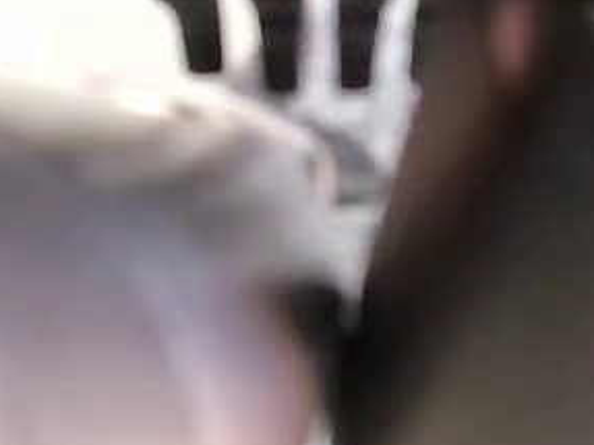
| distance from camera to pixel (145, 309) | 75 mm |
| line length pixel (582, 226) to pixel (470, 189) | 10 mm |
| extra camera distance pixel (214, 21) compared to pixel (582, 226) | 87 mm |
